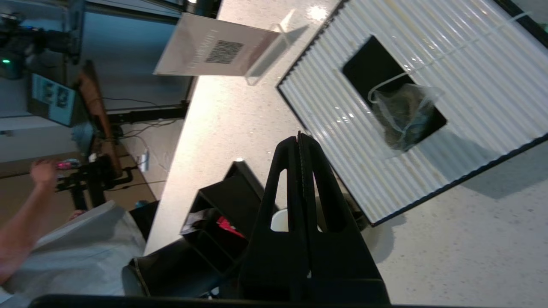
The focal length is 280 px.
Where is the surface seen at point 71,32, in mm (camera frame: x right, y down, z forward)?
(-794, -478, 1061)

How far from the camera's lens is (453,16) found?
14.0 cm

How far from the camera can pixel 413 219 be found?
0.324 meters

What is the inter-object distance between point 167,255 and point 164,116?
1.208 metres

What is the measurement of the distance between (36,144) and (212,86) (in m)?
3.074

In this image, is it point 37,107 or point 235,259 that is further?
point 37,107

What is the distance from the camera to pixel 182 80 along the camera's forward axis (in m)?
1.803

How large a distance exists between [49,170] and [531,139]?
3.987 ft

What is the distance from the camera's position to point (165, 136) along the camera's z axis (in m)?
2.225

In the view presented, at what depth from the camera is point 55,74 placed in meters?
1.187

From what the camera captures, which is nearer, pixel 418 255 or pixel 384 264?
pixel 418 255

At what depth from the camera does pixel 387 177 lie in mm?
179

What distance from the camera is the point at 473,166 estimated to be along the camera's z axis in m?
0.146

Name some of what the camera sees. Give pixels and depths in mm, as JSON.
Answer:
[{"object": "tea bag", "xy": [404, 121], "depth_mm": 162}]

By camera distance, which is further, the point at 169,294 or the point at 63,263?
the point at 63,263

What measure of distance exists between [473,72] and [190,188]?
2.017 feet

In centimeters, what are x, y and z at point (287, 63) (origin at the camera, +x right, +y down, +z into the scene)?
(1.7, -13.3, 39.8)

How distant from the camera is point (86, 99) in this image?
117.1 centimetres
